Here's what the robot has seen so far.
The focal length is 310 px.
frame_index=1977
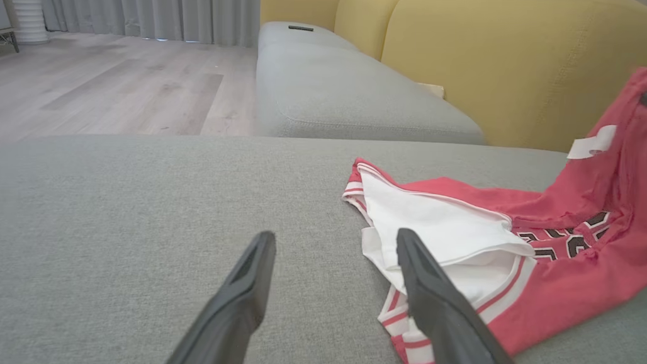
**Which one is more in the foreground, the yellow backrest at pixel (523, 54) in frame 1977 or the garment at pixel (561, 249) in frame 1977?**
The garment

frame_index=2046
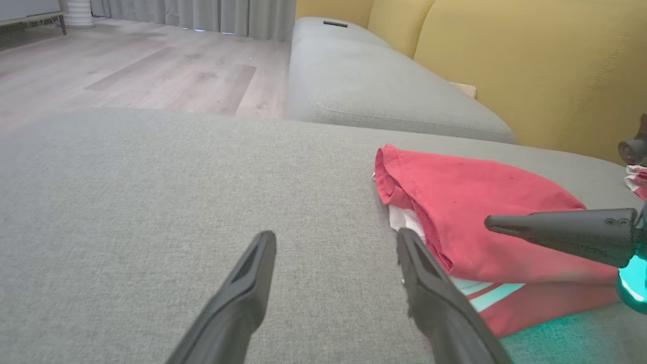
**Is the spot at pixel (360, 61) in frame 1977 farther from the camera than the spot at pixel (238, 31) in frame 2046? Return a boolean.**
False

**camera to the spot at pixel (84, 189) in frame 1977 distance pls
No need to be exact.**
About 12 inches

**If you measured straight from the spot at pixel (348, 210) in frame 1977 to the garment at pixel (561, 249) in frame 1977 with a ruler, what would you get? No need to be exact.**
About 8 inches

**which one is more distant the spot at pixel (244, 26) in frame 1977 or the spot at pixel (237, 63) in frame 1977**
The spot at pixel (244, 26) in frame 1977

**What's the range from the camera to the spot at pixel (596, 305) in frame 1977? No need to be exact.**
About 9 inches

